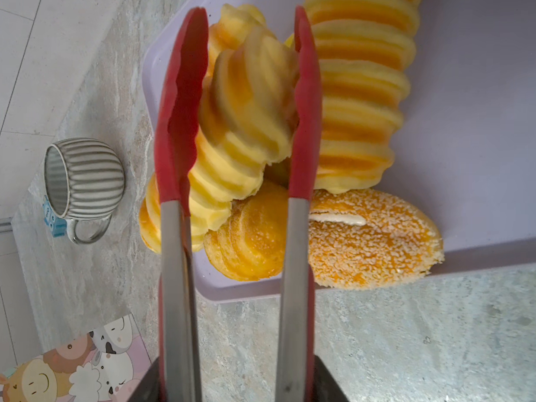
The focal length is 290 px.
[request] Suppose someone at the camera is told the sesame bun at pixel (370, 236) is leftward of the striped mug at pixel (83, 177). Were they told the truth?
[reply] no
[request] If you were aiming the camera, would you swing it right or left to put the lilac tray at pixel (532, 106) dead centre?
[reply] right
[request] Which way in the image should the striped mug at pixel (83, 177) be dragged so it ends up nearer the sesame bun at pixel (370, 236), left or right?
[reply] right
[request] Suppose the sesame bun at pixel (370, 236) and the striped mug at pixel (83, 177) traded spots. Would the sesame bun at pixel (370, 236) then be nearer the camera than the striped mug at pixel (83, 177)?
[reply] no
[request] Which image direction, left or right, takes a centred tool away from the lilac tray at pixel (532, 106)?
[reply] left
